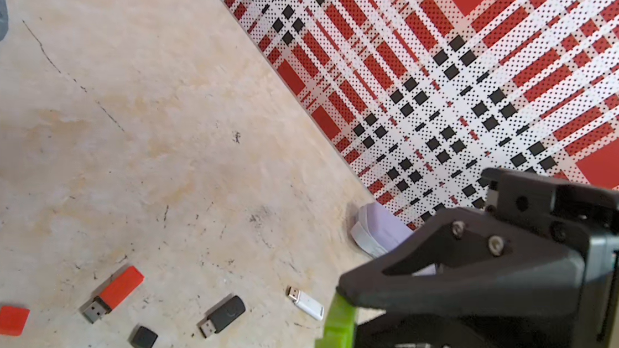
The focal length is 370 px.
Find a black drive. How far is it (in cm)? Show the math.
Pixel: (223, 315)
Endpoints: (200, 331), (242, 300)
Size in the image = √((242 - 200)² + (331 - 300)²) = 52 px
Actual size ≈ 4.9 cm
Depth = focal length × actual size / size in the image = 370 × 4.9 / 52 = 34.9 cm
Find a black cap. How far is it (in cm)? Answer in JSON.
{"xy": [144, 338], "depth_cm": 31.4}
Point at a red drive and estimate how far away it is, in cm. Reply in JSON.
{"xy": [113, 293], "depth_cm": 31.4}
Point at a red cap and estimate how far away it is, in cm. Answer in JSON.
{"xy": [10, 320], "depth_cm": 26.3}
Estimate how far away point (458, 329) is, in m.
0.150
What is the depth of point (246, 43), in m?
0.681
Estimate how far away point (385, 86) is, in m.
0.714
